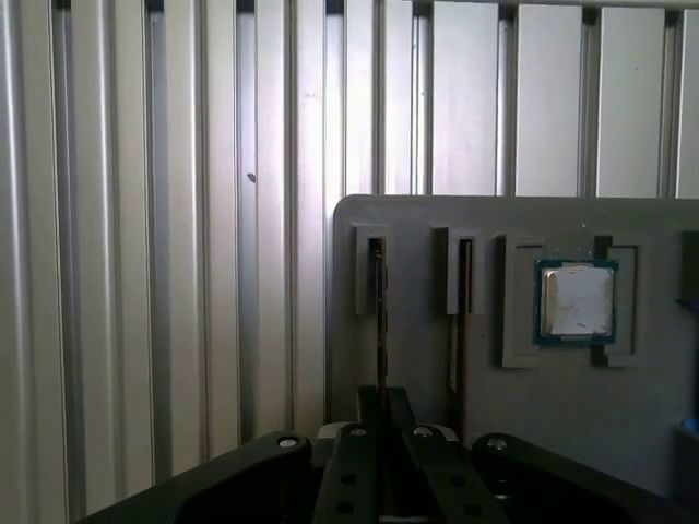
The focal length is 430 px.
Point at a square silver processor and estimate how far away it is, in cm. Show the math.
Position in the image: (576, 289)
Edge pixels: (576, 337), (578, 263)
Size in pixels = √((578 - 576)² + (337 - 263)²) = 74 px
True size ≈ 3.2 cm
Depth = focal length × true size / size in pixels = 430 × 3.2 / 74 = 18.6 cm
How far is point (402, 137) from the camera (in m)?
0.20
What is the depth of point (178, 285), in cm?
19.4
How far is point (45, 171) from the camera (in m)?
0.19
